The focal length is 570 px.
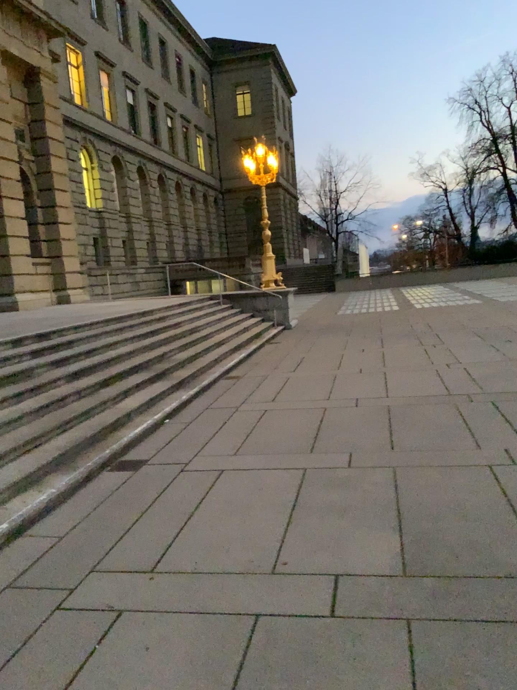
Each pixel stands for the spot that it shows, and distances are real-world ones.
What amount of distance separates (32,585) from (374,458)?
2.83 meters

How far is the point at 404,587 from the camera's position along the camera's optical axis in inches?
118

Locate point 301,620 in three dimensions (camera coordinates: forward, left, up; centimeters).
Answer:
(281, -22, -138)

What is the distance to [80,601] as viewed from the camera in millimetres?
3154

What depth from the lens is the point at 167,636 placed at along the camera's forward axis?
2.79 meters

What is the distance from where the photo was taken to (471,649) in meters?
2.49

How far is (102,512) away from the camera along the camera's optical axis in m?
4.33

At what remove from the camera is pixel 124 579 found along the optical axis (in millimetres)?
3342

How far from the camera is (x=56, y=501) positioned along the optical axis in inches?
179

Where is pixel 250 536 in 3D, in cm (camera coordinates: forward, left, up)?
(374, 4, -130)

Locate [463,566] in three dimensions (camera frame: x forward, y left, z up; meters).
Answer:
(3.15, -1.13, -1.26)

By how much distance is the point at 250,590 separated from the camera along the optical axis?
10.2ft

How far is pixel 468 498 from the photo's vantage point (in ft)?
13.0

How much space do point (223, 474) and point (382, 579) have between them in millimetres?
2049
